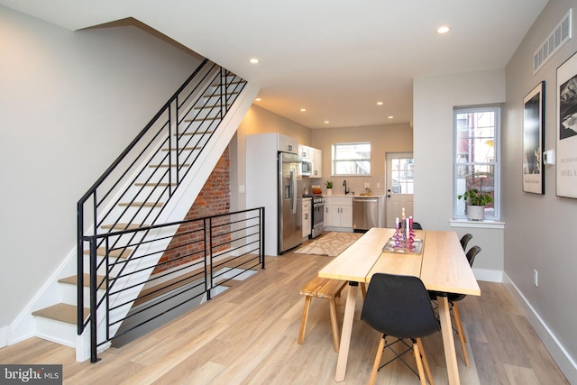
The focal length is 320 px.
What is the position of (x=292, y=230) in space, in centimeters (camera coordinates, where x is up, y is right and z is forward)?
(-70, 8, 600)

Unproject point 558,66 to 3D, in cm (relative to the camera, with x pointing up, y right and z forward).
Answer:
(92, 197, 236)

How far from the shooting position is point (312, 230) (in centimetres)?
719

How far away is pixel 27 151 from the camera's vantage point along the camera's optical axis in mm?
2789

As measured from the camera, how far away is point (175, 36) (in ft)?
10.5

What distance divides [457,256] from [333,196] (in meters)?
5.84

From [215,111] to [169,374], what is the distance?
11.4 ft

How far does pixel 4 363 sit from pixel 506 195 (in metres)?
5.17

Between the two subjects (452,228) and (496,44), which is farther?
(452,228)

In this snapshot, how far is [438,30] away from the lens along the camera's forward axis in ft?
9.93

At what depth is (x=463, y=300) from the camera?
354 cm

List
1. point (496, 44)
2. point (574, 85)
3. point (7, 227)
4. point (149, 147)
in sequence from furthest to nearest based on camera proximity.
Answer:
point (149, 147) > point (496, 44) > point (7, 227) > point (574, 85)

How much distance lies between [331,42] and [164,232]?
8.40 feet

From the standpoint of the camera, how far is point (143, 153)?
156 inches

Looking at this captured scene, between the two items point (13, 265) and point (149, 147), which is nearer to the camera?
point (13, 265)

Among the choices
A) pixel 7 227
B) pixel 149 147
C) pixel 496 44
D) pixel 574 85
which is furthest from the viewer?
pixel 149 147

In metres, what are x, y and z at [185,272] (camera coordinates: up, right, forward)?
(-1.16, -1.49, 4.67)

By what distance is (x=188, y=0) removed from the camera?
2551 mm

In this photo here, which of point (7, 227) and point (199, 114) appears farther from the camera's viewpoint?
point (199, 114)

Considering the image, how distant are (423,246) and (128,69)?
3.68m

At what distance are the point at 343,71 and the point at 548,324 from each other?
3332 mm

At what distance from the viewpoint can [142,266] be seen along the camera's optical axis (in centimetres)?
307

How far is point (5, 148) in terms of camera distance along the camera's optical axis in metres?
2.64
